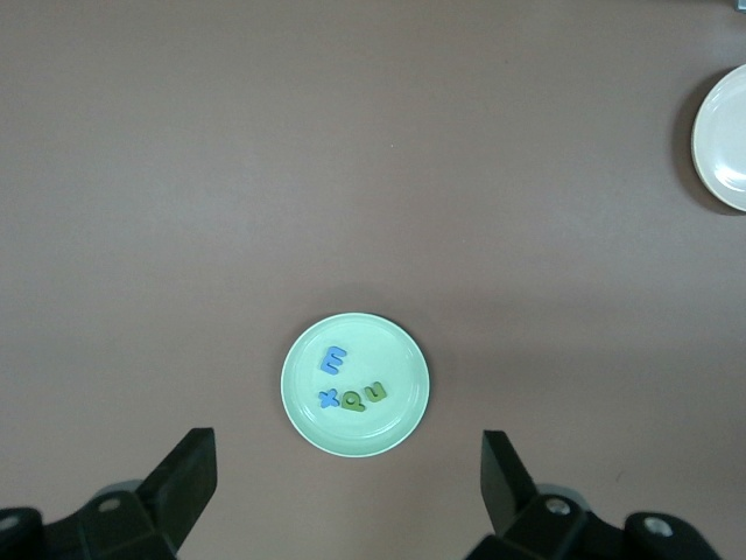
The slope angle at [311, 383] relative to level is 4 degrees.
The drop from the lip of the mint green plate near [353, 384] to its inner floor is 2.0 cm.
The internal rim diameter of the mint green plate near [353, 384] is 18.8 cm.
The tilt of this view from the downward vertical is 4 degrees.
